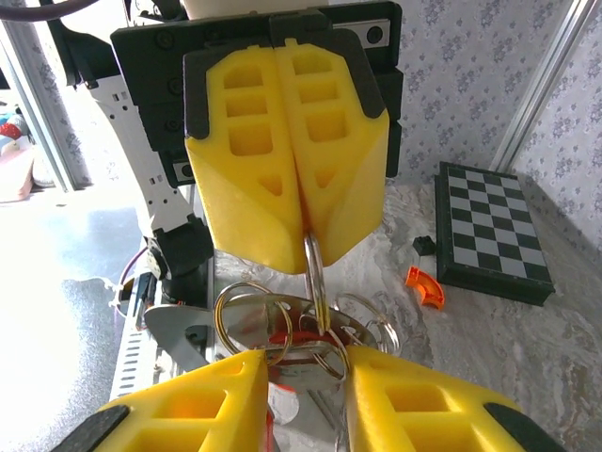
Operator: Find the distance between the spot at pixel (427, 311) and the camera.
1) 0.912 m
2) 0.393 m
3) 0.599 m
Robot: 3
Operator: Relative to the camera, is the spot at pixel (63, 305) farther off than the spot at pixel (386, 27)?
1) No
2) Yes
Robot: 2
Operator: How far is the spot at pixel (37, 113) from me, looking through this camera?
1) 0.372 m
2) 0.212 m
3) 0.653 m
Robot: 3
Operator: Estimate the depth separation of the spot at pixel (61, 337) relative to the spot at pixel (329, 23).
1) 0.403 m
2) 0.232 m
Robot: 1
